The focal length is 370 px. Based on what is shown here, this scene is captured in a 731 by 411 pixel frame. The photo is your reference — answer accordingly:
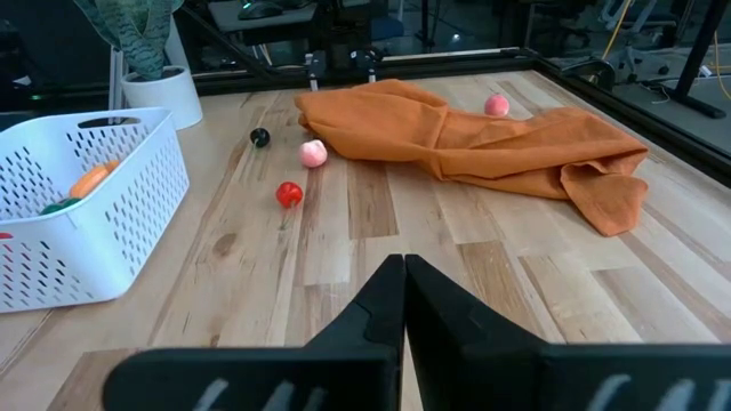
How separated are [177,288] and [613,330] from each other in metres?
0.312

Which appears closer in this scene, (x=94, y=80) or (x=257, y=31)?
(x=94, y=80)

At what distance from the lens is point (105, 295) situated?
276 mm

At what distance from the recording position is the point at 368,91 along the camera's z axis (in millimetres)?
504

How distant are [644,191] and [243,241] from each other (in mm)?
351

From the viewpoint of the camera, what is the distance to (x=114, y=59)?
583 mm

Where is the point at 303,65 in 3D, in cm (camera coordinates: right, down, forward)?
(-13.4, -29.2, 77.1)

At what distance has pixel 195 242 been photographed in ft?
1.100

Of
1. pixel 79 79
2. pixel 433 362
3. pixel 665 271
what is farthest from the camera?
pixel 79 79

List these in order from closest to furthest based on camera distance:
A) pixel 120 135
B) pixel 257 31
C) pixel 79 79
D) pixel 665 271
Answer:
pixel 665 271 < pixel 120 135 < pixel 79 79 < pixel 257 31

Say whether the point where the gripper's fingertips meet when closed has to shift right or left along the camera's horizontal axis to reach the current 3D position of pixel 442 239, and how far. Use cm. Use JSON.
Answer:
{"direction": "right", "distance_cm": 5.4}

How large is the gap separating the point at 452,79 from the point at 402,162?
338 millimetres

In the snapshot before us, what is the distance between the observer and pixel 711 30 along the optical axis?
3.086 meters

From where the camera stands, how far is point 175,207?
0.375 m

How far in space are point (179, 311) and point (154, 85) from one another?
15.25 inches

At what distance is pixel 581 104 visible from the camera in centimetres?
54.6

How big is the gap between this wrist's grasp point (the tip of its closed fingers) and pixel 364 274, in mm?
185

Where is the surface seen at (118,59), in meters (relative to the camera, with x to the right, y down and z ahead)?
(-0.396, -0.232, 0.584)

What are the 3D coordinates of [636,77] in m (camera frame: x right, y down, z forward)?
(2.626, -1.259, 3.585)

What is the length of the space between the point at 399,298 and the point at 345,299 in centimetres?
20.2

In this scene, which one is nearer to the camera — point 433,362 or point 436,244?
point 433,362

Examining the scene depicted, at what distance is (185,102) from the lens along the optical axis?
22.07 inches

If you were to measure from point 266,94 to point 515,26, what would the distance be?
3.355 meters

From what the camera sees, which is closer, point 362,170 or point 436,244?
point 436,244

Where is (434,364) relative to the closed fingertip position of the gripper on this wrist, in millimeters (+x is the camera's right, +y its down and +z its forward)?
(3, 13, -36)

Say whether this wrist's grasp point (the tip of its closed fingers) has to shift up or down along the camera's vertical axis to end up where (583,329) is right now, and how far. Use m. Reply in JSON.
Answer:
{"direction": "down", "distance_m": 0.061}

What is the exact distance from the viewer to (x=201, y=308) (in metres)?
0.271
